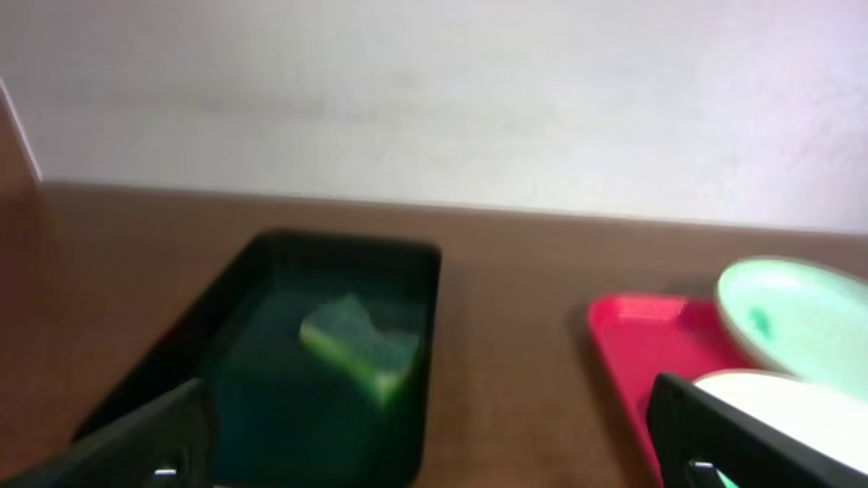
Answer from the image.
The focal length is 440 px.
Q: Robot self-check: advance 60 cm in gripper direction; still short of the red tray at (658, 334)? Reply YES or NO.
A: NO.
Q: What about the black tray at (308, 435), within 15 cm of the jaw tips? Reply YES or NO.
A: NO.
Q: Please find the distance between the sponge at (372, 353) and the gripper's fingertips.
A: 27.2 cm, roughly.
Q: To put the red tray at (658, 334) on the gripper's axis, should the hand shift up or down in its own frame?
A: Move down.
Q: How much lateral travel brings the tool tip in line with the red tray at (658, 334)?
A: About 20.6 cm to the right, I think.
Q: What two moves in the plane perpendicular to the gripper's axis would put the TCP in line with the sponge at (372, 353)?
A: Go 5.2 cm to the left and 16.3 cm down.
